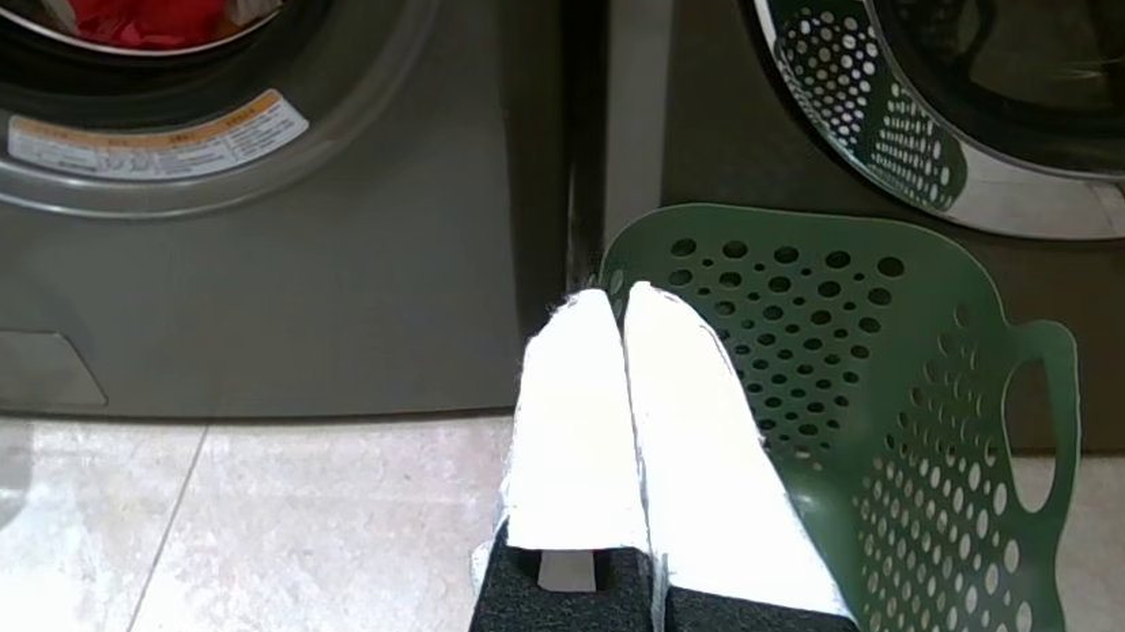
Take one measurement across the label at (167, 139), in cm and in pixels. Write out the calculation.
True size ≈ 24.7 cm
Edges: (11, 156), (308, 125)
Size in the image = sqrt((308 - 11)^2 + (156 - 125)^2) = 299 px
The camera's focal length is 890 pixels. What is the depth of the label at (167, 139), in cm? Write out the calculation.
Depth = focal length * true size / size in the image = 890 * 24.7 / 299 = 73.5 cm
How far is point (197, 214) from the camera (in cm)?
71.0
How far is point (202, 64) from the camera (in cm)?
70.1
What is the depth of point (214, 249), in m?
0.741
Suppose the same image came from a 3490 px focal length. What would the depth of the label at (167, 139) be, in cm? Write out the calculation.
Depth = focal length * true size / size in the image = 3490 * 24.7 / 299 = 288.3 cm
